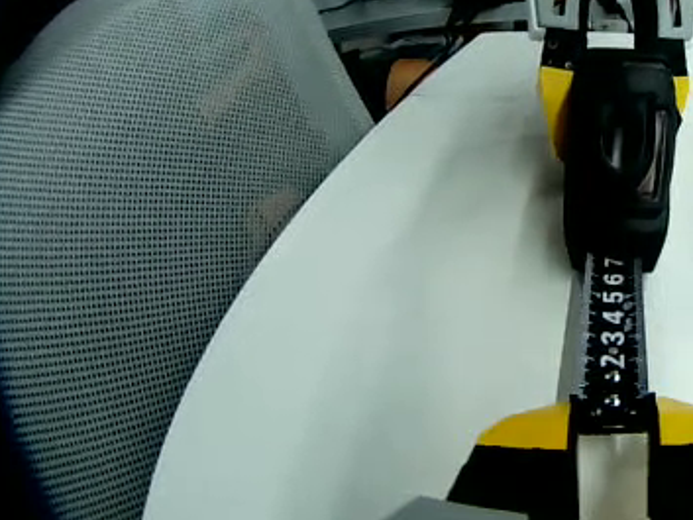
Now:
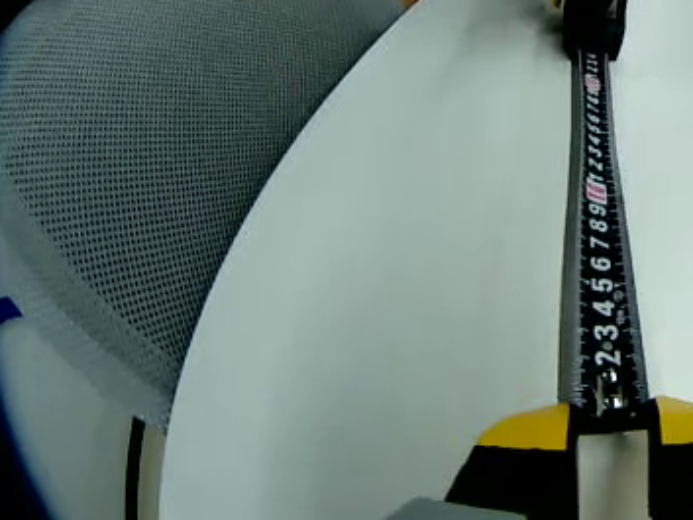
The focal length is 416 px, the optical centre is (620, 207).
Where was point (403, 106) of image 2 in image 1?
[318, 341]
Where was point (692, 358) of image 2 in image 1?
out of view
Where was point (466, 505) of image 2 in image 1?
on the gripper
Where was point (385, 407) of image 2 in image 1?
out of view
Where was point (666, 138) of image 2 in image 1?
out of view
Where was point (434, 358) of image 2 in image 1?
out of view
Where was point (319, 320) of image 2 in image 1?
out of view
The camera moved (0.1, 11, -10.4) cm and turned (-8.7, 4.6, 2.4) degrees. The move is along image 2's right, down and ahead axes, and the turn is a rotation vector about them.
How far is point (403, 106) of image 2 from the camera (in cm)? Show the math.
In image 1: (318, 341)
Lens distortion: too large to triangulate
Depth ≈ 24.1 cm
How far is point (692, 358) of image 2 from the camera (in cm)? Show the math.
In image 1: out of view, so can't triangulate
Depth ≈ 14.7 cm
